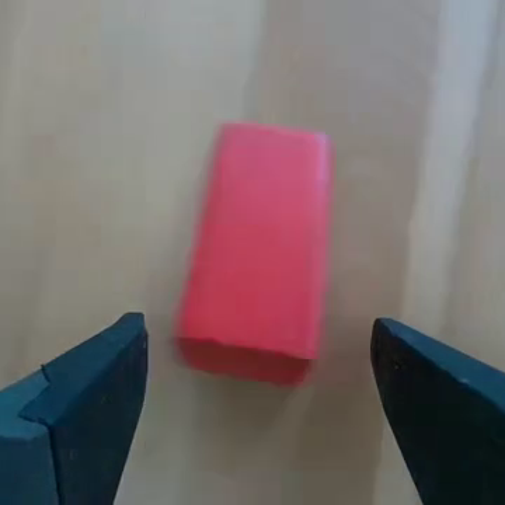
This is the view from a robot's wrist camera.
how far to strafe and how far to raise or lower to aim at the red block
Answer: Left by 0.001 m, up by 0.021 m.
Give me the depth of the red block.
Answer: About 0.102 m.
